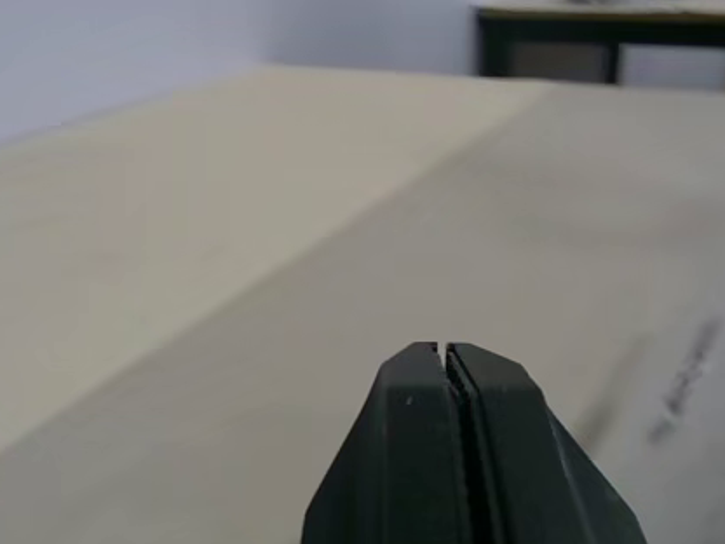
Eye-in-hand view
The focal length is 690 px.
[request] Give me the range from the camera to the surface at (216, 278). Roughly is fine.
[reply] 14 inches
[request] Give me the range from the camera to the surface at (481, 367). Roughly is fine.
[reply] 3 inches
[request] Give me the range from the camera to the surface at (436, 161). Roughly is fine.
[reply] 19 inches
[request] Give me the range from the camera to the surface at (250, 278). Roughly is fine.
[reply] 14 inches
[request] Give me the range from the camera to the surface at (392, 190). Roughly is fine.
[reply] 17 inches
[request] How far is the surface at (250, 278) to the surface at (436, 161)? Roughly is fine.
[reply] 8 inches
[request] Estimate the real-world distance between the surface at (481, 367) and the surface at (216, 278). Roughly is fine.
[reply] 11 inches
